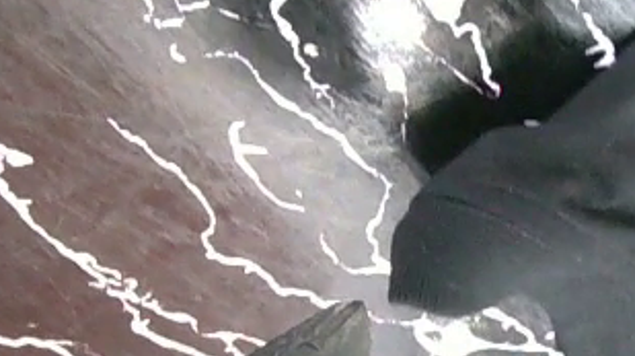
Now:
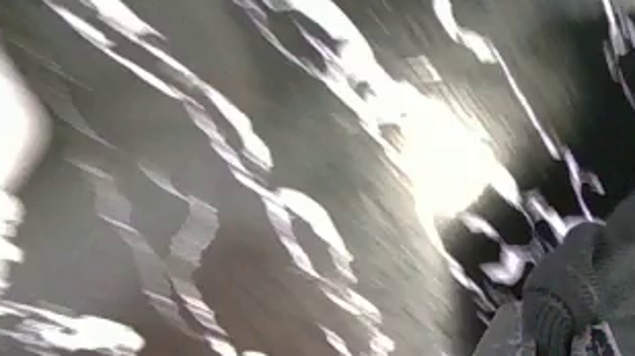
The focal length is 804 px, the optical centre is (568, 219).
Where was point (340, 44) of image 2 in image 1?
out of view
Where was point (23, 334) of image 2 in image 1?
out of view
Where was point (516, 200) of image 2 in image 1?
out of view
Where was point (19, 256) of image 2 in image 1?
out of view
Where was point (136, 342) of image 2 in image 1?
out of view
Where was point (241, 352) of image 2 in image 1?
out of view
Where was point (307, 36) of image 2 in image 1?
out of view
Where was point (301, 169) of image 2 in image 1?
out of view
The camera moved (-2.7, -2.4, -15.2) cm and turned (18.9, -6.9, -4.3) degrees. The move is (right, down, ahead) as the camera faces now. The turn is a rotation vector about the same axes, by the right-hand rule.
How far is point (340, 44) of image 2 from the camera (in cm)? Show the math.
Same point in image 1: out of view, so can't triangulate
Estimated depth ≈ 28.8 cm
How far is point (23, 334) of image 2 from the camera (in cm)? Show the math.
Same point in image 1: out of view, so can't triangulate
Estimated depth ≈ 32.4 cm
